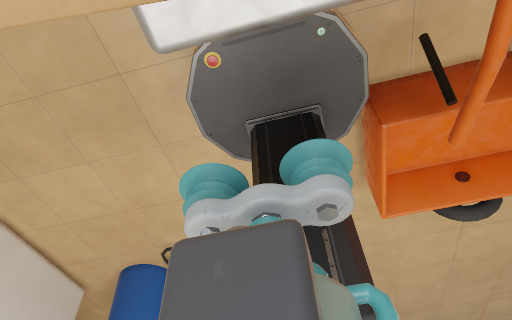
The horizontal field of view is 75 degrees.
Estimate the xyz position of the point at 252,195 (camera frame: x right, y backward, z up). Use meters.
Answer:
(-0.001, -0.131, -0.014)

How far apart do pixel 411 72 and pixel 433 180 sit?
20.75 inches

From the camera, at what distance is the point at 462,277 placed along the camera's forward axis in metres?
2.344

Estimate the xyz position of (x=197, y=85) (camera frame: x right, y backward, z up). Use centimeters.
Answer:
(-17.3, -99.4, 22.0)

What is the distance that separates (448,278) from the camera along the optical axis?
7.694 ft

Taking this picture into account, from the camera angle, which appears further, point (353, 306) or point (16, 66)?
point (16, 66)

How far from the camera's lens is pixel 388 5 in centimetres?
111.1

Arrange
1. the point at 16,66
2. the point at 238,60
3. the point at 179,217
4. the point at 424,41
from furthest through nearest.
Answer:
the point at 179,217, the point at 16,66, the point at 424,41, the point at 238,60

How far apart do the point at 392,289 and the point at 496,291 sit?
2.681 feet

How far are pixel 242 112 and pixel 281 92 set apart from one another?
139mm

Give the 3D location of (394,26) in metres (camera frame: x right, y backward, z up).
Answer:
(0.477, -1.158, 0.460)

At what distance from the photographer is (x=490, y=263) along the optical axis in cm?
223.4

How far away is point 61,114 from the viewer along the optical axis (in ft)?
4.385

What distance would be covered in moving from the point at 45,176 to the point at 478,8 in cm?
186.6

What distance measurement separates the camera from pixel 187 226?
0.136 meters

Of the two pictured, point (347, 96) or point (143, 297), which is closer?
point (347, 96)

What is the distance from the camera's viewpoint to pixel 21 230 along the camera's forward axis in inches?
71.05

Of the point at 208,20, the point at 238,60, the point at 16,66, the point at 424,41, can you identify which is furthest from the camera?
the point at 16,66

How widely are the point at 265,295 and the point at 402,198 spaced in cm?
156.5

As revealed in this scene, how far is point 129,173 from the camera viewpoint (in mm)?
1562

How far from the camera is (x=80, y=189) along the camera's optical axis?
63.71 inches

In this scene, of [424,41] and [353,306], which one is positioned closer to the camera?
[353,306]

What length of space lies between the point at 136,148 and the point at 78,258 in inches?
38.87
